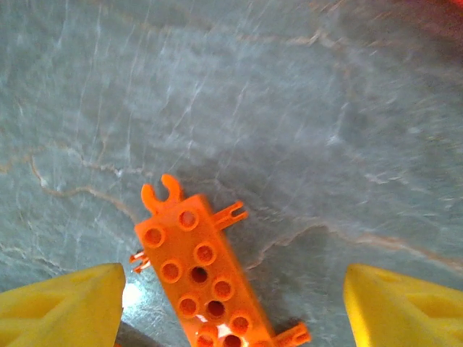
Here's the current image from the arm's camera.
Prompt: What direction, left or right, puts the gripper in line with the long orange lego at pixel 199,275?
Response: left

Prompt: Tell me how much farther the gripper must advance to line up with the long orange lego at pixel 199,275. Report lengths in centimetres.
Response: roughly 2.3 centimeters

